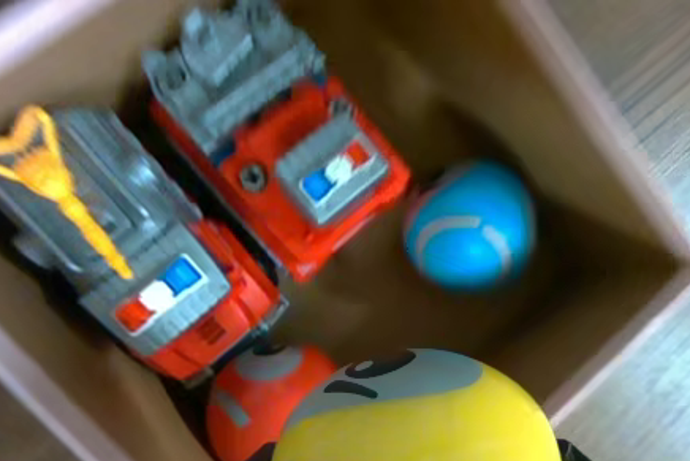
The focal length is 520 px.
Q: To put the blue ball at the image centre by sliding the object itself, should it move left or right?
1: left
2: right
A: 1: left
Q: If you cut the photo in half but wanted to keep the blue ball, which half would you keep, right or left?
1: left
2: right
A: 2: right
